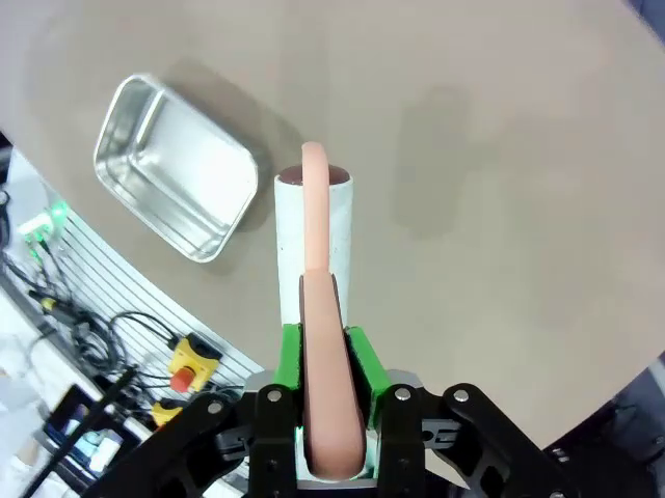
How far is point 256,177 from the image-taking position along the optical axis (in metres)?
0.343

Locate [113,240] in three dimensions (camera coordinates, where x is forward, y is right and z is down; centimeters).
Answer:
(44.7, -29.6, -2.3)

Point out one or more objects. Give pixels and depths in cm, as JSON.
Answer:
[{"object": "pan", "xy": [176, 182], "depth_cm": 39.3}, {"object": "roller", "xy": [312, 224], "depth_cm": 17.2}]

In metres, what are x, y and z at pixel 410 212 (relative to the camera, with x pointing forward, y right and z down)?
(0.351, 0.074, -0.043)

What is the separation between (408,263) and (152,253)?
1.026 ft

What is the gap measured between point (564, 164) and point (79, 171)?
57.5 cm

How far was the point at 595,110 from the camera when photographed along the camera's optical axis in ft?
0.892

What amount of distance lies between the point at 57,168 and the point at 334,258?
475mm

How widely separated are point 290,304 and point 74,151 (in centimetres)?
42.1

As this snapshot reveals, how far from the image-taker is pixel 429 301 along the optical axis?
0.382m

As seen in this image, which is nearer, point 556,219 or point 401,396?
point 401,396

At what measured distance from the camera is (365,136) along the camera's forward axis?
1.094ft

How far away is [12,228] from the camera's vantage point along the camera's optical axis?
1.829ft

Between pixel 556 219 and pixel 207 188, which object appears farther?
pixel 207 188

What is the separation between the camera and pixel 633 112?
0.260 m

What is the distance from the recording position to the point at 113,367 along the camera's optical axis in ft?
2.545

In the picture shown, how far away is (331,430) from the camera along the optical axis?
0.101m

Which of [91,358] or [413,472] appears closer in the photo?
[413,472]
